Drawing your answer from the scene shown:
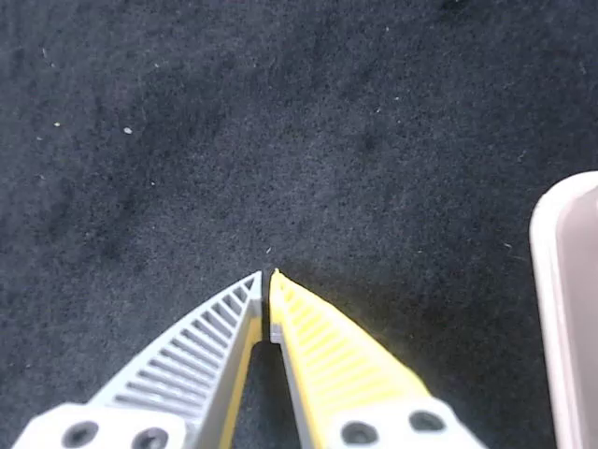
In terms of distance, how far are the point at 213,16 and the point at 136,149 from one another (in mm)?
53

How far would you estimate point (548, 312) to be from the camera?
127 mm

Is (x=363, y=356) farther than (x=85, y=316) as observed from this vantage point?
No

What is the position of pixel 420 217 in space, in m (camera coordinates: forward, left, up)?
(0.134, -0.041, 0.001)

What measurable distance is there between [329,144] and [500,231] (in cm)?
6.0

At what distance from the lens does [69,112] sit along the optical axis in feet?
0.486

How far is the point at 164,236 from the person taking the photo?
141 mm

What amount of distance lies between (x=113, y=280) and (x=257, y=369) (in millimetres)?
56

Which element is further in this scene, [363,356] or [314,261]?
[314,261]

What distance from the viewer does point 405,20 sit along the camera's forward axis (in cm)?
14.1

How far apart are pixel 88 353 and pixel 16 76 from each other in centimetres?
10.1

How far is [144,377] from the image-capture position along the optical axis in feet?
0.290

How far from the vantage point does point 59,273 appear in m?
0.143

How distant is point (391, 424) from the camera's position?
0.237 ft

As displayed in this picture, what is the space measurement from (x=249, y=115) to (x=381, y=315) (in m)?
0.078

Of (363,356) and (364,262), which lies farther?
(364,262)

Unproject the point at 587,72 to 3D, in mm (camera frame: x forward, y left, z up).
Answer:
(133, -94, 46)

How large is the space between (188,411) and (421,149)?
10.2cm

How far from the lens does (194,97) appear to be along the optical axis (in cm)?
14.4

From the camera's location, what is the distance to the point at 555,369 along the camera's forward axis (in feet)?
0.410

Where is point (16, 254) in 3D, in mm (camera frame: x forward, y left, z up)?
(145, 93, -12)
